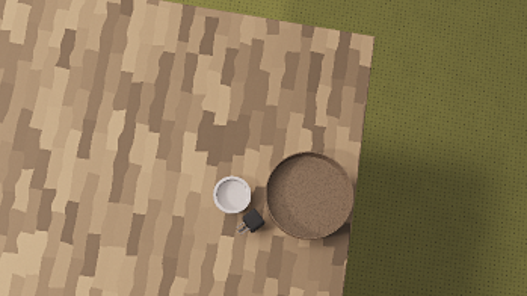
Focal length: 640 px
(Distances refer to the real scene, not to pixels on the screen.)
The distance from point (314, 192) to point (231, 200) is 0.142 m.
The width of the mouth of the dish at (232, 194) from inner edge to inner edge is 0.054 m.
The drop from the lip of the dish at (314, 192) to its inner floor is 0.022 m.
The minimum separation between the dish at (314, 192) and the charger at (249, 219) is 0.014 m.
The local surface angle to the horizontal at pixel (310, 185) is 0°.
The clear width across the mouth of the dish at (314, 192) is 0.145 m.
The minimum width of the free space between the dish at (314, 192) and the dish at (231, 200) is 0.023 m.
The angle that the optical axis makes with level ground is 74°.
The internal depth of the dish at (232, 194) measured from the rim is 0.012 m.
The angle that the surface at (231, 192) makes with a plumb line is 90°.
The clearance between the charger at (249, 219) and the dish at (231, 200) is 0.010 m.
